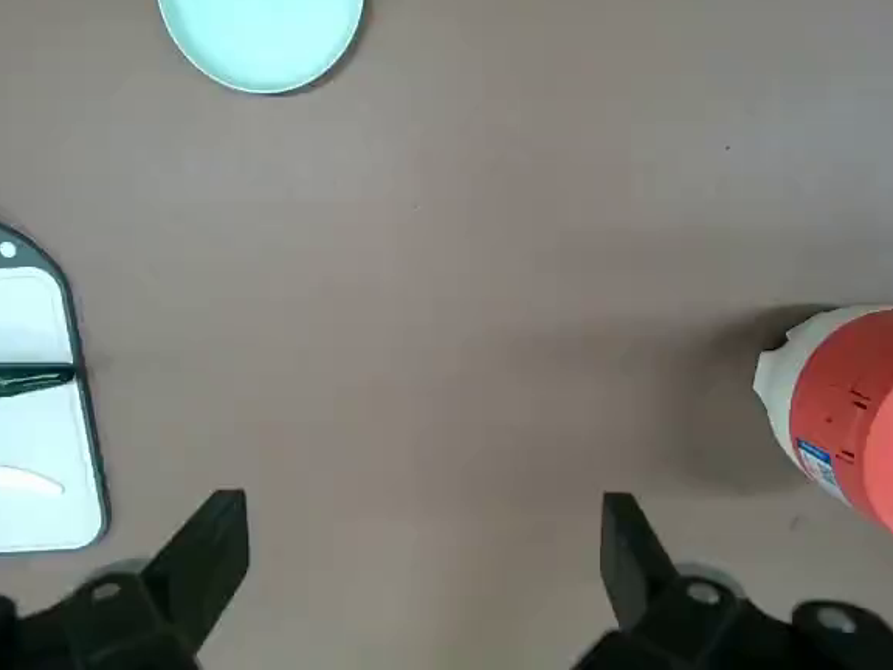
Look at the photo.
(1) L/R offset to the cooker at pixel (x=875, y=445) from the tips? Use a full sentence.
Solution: In the left-right direction, the cooker at pixel (x=875, y=445) is displaced from the claw by 30.2 cm to the right.
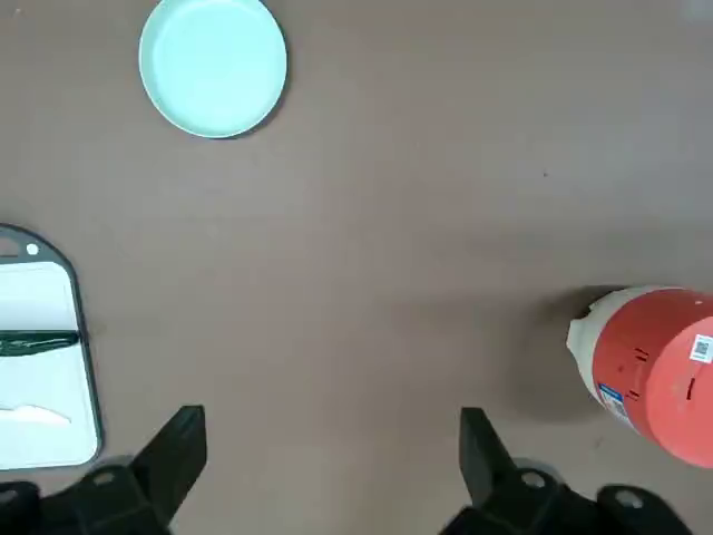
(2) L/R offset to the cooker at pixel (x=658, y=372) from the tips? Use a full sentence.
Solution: In the left-right direction, the cooker at pixel (x=658, y=372) is displaced from the claw by 30.3 cm to the right.
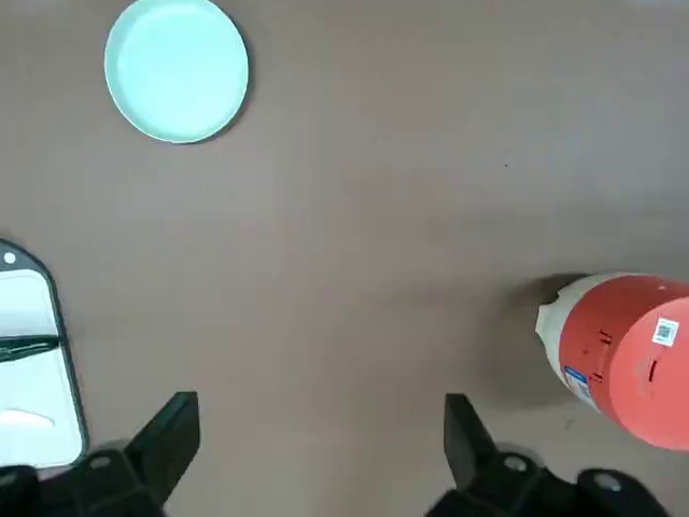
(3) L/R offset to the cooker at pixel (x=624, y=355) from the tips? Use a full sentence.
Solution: In the left-right direction, the cooker at pixel (x=624, y=355) is displaced from the claw by 28.6 cm to the right.
